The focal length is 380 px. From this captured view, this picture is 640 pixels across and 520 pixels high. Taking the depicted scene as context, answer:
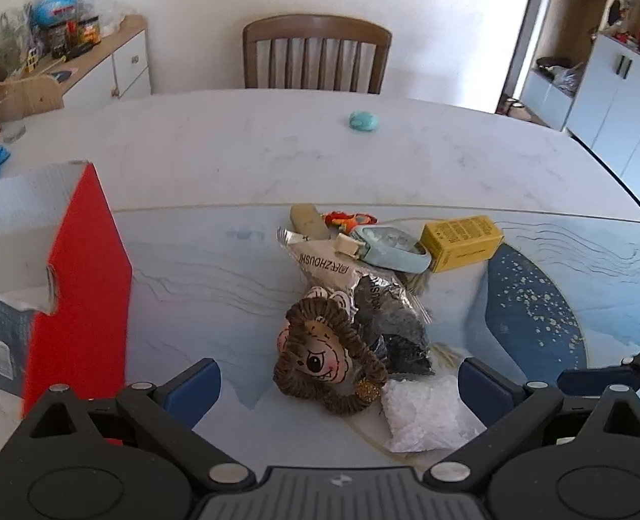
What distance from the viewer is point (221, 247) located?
31.5 cm

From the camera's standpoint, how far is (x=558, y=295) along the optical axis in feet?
1.00

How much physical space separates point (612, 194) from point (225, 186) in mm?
564

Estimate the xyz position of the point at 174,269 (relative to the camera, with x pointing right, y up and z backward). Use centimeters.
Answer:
(-12.0, -0.7, -29.5)

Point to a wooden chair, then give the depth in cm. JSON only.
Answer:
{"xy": [316, 53], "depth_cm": 105.7}

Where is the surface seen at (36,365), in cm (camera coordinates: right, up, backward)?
(-11.8, -4.2, -11.9)

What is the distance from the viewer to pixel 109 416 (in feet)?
0.26

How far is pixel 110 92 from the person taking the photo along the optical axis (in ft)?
2.50

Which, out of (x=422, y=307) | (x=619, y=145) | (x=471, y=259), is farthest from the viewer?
(x=619, y=145)

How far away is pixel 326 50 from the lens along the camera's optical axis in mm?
1051

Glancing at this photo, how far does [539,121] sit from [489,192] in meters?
2.74

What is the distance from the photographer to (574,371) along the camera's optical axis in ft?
0.61

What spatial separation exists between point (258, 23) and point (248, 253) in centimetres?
91.1

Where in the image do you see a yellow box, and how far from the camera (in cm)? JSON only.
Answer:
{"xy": [460, 240], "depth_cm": 29.8}

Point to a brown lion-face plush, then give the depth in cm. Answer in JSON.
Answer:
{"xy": [326, 359], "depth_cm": 21.7}

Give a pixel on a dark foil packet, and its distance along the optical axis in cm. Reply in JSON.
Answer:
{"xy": [394, 324], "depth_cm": 23.6}

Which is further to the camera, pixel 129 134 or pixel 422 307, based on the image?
pixel 129 134

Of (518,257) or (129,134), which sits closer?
(518,257)

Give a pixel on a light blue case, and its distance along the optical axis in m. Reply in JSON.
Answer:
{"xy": [389, 248], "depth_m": 0.268}

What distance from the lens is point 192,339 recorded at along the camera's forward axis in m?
0.25

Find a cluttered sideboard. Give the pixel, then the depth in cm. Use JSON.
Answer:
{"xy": [61, 61], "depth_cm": 67.5}

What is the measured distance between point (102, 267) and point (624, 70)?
8.645 ft

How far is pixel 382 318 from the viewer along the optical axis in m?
0.24
